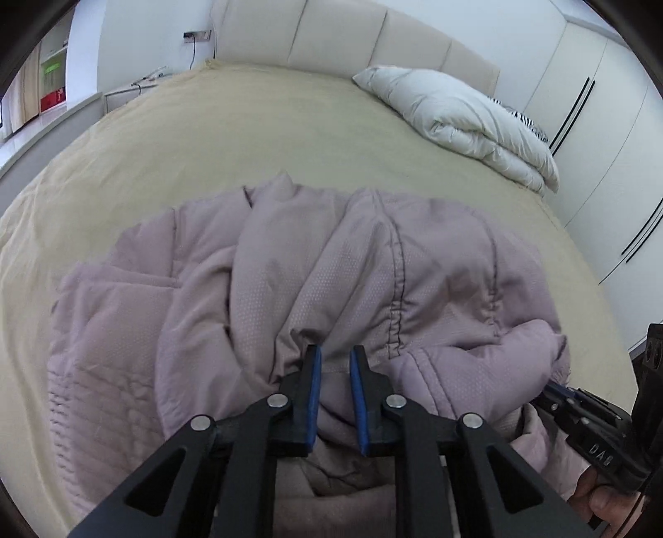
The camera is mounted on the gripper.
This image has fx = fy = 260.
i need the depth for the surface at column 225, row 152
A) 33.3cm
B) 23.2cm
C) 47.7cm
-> A)
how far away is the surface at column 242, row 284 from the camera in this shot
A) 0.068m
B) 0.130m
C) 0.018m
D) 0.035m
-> B)
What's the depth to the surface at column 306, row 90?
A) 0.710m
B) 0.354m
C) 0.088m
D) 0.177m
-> A)
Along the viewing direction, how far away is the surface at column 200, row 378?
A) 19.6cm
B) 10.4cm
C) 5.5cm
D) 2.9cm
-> B)
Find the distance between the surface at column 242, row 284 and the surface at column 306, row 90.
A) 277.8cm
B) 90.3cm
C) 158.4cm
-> B)
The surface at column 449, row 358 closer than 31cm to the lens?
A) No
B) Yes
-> B)
